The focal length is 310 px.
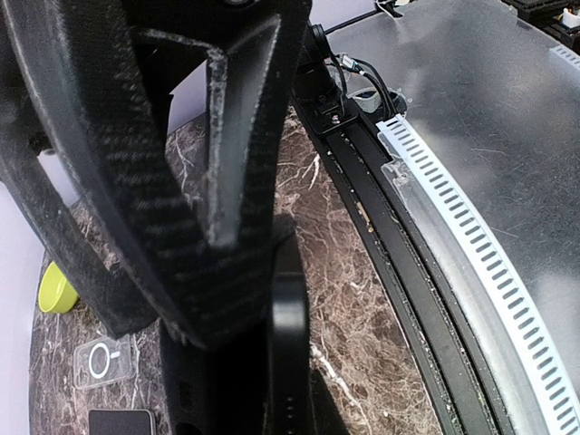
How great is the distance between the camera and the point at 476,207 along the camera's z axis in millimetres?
288

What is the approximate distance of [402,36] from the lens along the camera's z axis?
484mm

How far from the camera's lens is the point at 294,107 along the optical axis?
0.487 meters

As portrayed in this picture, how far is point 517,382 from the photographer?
191 mm

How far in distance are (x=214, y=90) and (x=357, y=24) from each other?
2.144ft

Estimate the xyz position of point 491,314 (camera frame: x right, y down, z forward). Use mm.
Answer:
(192, 88, 232)

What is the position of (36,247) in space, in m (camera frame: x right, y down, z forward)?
(-0.663, 0.078, 0.655)

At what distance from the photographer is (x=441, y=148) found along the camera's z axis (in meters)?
0.340

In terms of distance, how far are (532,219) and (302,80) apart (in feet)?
1.169

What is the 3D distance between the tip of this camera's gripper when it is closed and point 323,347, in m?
0.210

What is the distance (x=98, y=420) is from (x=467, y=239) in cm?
52.6

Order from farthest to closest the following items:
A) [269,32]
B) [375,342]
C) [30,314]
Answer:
1. [30,314]
2. [375,342]
3. [269,32]

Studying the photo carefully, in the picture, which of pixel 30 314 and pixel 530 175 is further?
pixel 30 314

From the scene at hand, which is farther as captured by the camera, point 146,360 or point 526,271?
point 146,360

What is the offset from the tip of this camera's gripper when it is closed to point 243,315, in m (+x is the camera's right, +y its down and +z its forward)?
(-0.009, -0.037, -0.040)

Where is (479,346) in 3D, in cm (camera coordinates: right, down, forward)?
(17.7, 11.5, 22.4)

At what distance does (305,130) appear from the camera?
1.482 ft

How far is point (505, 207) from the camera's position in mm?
271

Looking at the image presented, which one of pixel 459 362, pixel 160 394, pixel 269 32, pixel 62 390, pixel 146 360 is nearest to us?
pixel 269 32

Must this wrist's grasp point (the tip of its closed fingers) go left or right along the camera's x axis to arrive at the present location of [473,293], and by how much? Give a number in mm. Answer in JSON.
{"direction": "right", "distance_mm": 177}

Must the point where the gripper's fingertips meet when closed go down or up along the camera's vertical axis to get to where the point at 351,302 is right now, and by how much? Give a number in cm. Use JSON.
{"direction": "down", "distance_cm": 2.9}

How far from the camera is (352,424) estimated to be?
0.774ft

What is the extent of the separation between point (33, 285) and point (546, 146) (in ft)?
3.397

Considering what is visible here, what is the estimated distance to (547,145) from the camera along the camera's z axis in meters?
0.277

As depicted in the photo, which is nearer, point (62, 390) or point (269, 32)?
point (269, 32)

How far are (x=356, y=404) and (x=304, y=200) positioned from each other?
0.242 meters
